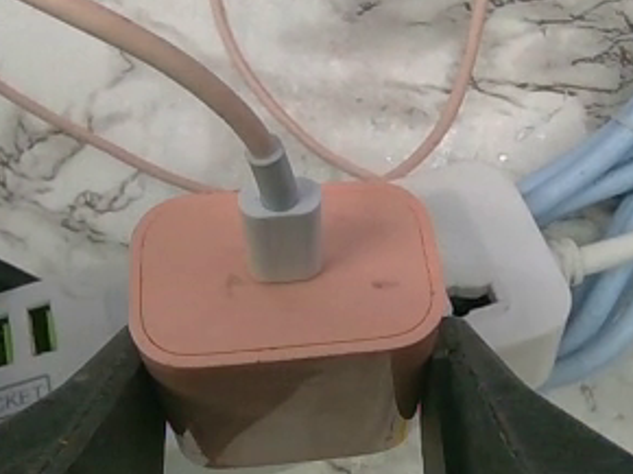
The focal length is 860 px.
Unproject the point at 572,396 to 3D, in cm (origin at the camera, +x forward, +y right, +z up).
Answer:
(24.4, 7.4, -4.6)

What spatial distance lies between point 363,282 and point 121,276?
94 millimetres

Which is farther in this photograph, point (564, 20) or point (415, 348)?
point (564, 20)

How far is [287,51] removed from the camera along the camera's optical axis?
0.902 feet

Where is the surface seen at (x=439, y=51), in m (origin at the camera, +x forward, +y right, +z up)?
(0.260, 0.038, 0.057)

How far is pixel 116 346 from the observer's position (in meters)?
0.129

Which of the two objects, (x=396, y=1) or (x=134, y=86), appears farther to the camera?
(x=134, y=86)

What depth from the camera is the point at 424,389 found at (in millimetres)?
131

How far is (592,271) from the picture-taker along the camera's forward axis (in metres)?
0.211

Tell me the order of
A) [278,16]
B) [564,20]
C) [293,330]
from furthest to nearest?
[278,16] → [564,20] → [293,330]

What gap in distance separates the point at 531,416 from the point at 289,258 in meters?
0.036

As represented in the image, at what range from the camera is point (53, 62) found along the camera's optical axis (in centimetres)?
30.2

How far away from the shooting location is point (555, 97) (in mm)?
248

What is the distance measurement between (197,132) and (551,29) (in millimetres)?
117

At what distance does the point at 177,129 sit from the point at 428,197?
117 millimetres

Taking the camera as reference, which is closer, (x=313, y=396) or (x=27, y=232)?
(x=313, y=396)

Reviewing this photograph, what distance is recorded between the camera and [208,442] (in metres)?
0.130

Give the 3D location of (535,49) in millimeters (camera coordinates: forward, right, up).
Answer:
(251, 65, 56)

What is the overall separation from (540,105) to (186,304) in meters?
0.166

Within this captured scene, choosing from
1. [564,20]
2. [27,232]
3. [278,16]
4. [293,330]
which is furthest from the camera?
[27,232]

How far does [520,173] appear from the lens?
25.1cm

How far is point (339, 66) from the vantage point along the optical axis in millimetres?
269

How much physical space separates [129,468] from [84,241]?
19.7 cm
